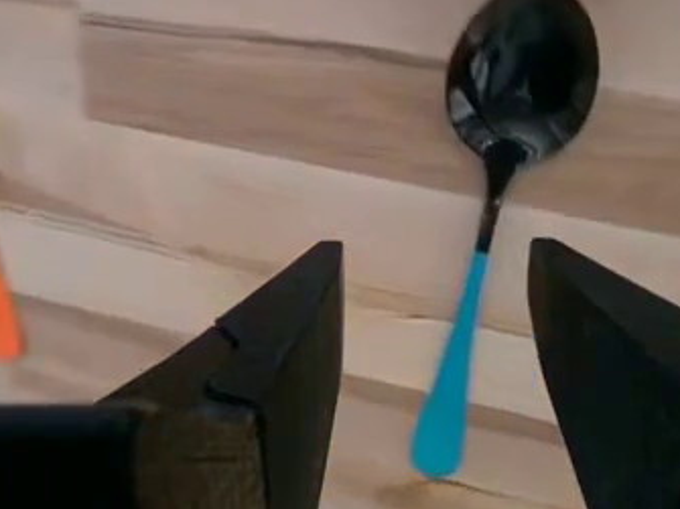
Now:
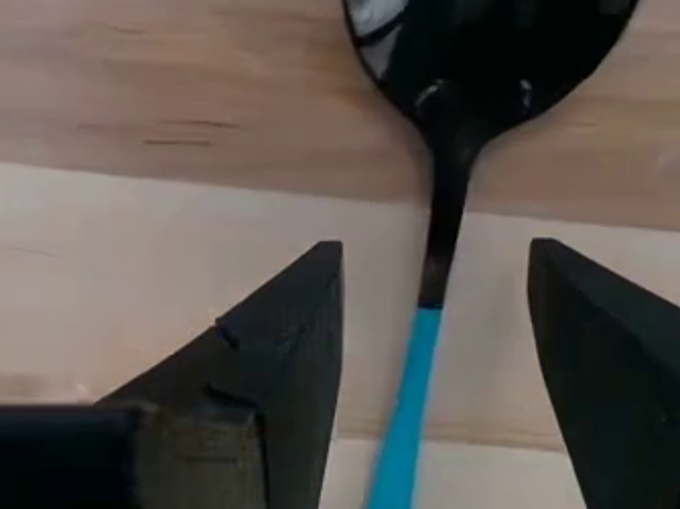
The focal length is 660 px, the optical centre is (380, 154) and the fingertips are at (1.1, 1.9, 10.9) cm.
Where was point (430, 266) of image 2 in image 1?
[483, 229]
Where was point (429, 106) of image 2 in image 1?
[485, 149]
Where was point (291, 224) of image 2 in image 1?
[414, 200]
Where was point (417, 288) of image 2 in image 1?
[475, 239]
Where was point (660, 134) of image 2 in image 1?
[616, 173]
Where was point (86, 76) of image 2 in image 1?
[323, 121]
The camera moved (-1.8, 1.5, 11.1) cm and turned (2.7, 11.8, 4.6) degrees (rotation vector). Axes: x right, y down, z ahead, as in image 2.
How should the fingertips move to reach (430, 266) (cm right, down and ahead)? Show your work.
In image 1: (483, 229)
Lens distortion: small
Without the rotation = (483, 229) rotated by (-2.7, -11.8, -4.6) degrees = (353, 257)
Parallax in x = 353 - 430 = -77 px
Pixels from centre = 353 - 380 = -27 px
Depth = (focal length · move right - pixels from centre · move ahead) / parallax = (660 · (-1.8) - (-27) · 11.1) / (-77) = (-1188 - (-299.7)) / (-77) = -888.3 / (-77) = 11.5 cm
Right of the camera = (x - centre x) · depth / focal length = (430 - 380) · 11.5 / 660 = 0.9 cm
Down from the camera = (y - centre y) · depth / focal length = (266 - 154) · 11.5 / 660 = 2.0 cm
From the fingertips = (right, down, depth) - fingertips = (0.9, 2.0, 11.5) - (1.1, 1.9, 10.9) = (-0.2, 0.1, 0.6) cm
Between the fingers? maybe
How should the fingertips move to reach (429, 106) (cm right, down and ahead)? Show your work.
In image 1: (485, 149)
Lens distortion: small
Without the rotation = (485, 149) rotated by (-2.7, -11.8, -4.6) degrees = (349, 177)
Parallax in x = 349 - 429 = -80 px
Pixels from centre = 349 - 380 = -31 px
Depth = (focal length · move right - pixels from centre · move ahead) / parallax = (660 · (-1.8) - (-31) · 11.1) / (-80) = (-1188 - (-344.1)) / (-80) = -843.9 / (-80) = 10.5 cm
Right of the camera = (x - centre x) · depth / focal length = (429 - 380) · 10.5 / 660 = 0.8 cm
Down from the camera = (y - centre y) · depth / focal length = (106 - 154) · 10.5 / 660 = -0.8 cm
From the fingertips = (right, down, depth) - fingertips = (0.8, -0.8, 10.5) - (1.1, 1.9, 10.9) = (-0.3, -2.7, -0.4) cm
Between the fingers? no
